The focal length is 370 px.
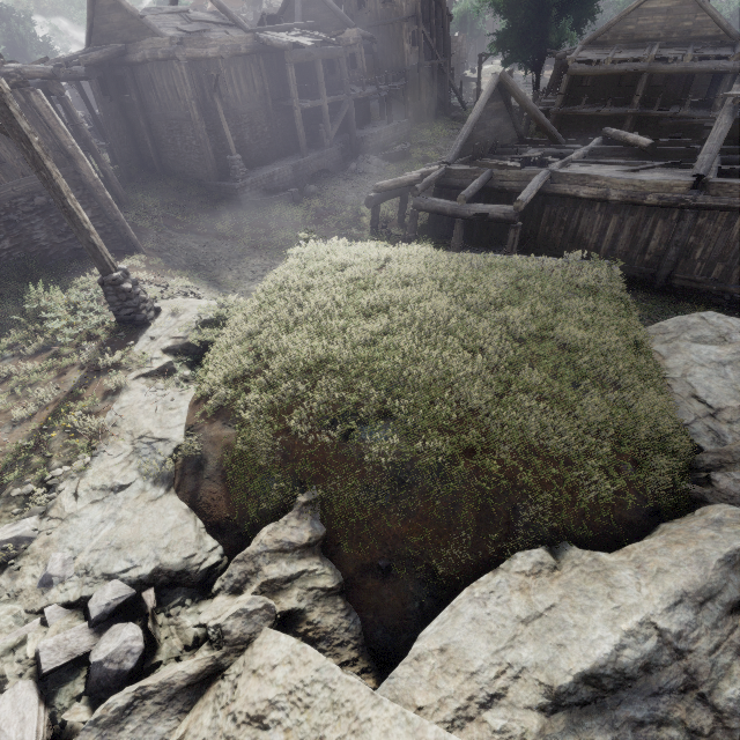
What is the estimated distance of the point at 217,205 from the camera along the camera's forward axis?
66.3ft

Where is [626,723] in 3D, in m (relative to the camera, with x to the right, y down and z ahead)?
(2.42, 3.34, 3.50)

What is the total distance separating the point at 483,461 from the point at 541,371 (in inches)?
77.3

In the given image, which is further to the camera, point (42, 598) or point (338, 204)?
point (338, 204)

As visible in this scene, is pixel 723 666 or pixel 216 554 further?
pixel 216 554

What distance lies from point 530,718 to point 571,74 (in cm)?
3327

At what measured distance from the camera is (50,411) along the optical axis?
22.4 feet

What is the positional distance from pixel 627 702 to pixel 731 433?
7053 mm

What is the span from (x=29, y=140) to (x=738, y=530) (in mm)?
12172

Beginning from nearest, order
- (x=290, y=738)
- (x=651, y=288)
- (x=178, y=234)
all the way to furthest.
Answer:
(x=290, y=738)
(x=651, y=288)
(x=178, y=234)

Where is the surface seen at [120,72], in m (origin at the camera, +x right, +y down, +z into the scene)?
(-13.65, -16.31, 20.27)

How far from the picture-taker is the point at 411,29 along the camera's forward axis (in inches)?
1113

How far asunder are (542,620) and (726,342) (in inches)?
373

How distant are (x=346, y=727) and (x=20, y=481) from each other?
5847mm

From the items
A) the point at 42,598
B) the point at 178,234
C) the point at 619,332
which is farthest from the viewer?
the point at 178,234

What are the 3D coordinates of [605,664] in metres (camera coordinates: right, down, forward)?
(2.27, 2.84, 3.57)

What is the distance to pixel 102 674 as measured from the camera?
13.0 ft

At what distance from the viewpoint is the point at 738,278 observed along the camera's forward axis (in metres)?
12.1

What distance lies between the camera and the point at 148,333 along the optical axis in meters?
8.77

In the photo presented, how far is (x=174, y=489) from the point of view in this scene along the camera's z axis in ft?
19.5

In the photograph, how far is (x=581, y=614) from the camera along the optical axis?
13.0 ft

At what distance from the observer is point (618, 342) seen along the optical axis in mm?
6559
